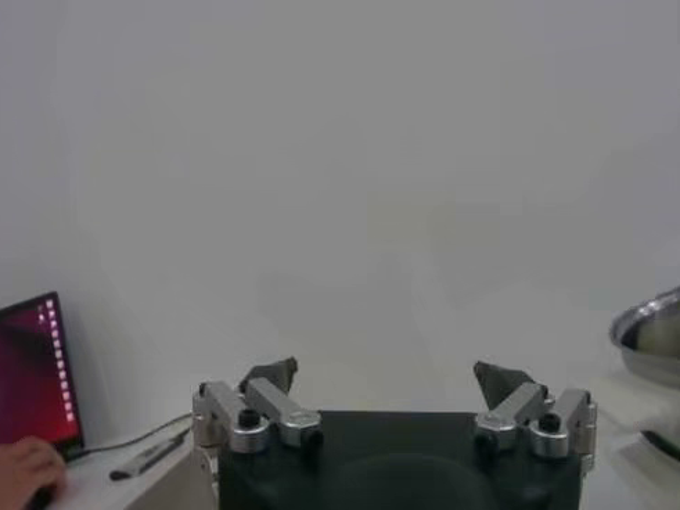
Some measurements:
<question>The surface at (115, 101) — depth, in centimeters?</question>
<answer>The depth is 75.7 cm.</answer>
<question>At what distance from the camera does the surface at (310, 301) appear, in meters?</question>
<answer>0.696 m.</answer>
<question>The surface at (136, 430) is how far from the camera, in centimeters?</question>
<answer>Around 75.9 cm.</answer>
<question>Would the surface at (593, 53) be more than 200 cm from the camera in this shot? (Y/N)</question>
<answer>N</answer>
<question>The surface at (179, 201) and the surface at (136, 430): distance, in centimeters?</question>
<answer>Looks like 37.8 cm.</answer>
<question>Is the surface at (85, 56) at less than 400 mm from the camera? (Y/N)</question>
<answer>N</answer>
